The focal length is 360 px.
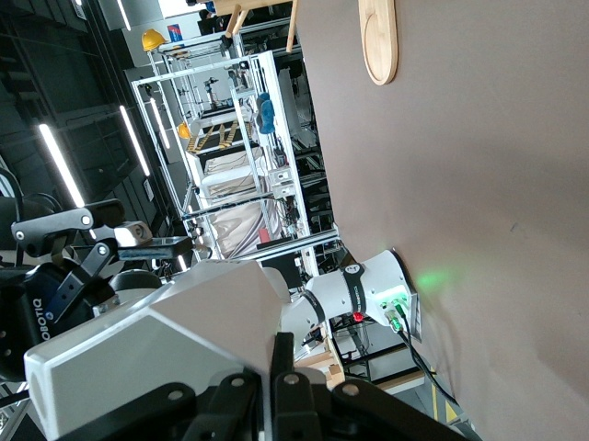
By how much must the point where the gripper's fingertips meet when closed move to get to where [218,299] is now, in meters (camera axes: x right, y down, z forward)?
(-0.027, -0.022, 0.008)

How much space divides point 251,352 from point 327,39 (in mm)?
1055

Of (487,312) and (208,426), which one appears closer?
(208,426)

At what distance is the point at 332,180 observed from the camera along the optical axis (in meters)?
1.429

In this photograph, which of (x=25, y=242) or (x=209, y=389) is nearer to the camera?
(x=209, y=389)

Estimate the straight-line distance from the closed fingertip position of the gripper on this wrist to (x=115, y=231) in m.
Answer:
0.167

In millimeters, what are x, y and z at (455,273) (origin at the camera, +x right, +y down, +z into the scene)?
(285, 93, 640)

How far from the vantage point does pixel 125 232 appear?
0.261m

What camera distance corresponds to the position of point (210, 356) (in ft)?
0.573

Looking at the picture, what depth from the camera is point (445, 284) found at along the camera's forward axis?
688 millimetres

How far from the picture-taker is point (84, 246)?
30.2 centimetres

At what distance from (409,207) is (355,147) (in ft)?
1.073

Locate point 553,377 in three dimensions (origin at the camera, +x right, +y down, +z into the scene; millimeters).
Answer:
(330, 200, 454)

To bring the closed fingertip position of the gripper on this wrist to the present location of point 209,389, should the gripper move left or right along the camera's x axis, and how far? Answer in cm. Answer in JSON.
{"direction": "left", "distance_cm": 2.0}

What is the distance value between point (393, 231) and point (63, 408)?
2.699 feet

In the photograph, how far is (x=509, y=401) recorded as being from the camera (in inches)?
22.52

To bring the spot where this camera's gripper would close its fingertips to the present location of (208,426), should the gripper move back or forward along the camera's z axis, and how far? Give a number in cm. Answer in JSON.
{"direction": "back", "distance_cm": 7.6}

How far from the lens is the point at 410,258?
832mm

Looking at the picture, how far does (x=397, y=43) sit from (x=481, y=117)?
0.249 metres

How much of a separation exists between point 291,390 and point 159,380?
0.090 metres

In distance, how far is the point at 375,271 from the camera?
90.2 centimetres

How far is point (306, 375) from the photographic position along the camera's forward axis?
124mm

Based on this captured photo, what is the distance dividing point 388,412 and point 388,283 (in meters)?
0.809

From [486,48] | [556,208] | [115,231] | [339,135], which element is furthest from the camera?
[339,135]

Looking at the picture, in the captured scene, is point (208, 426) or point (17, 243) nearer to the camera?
point (208, 426)

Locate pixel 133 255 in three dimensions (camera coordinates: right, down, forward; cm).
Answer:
(-11.6, 2.4, 25.3)

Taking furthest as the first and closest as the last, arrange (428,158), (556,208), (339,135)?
(339,135), (428,158), (556,208)
